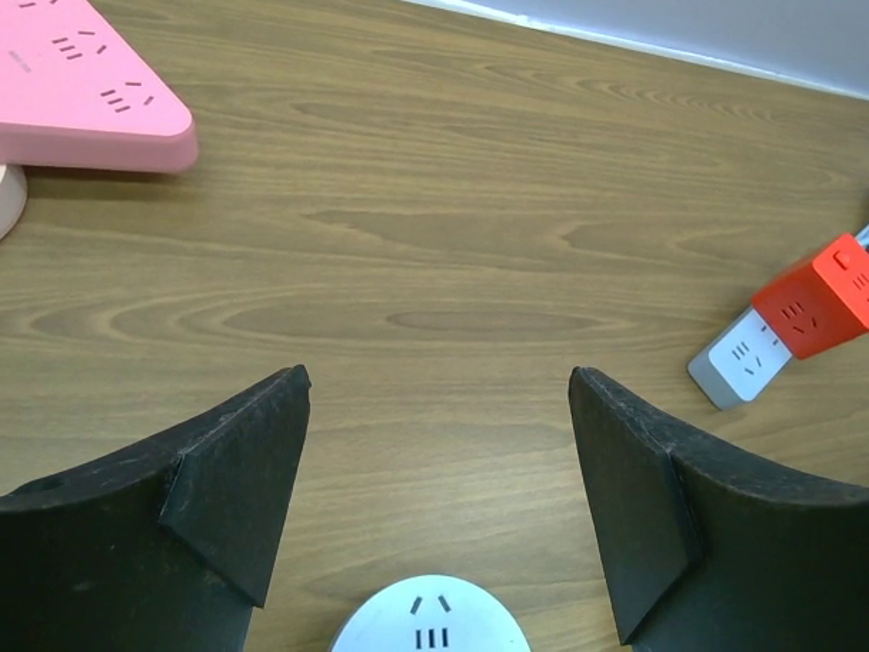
Query: If I crop a thin strip at a time from the left side, which of the pink triangular power strip at (83, 105) or the small adapter at (748, 355) stays in the picture longer? Return JSON.
Result: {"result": "the small adapter"}
Query: After img = np.flipud(img), which side of the small adapter at (748, 355) is the pink triangular power strip at (83, 105) on, right or left? Return JSON.
Result: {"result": "left"}
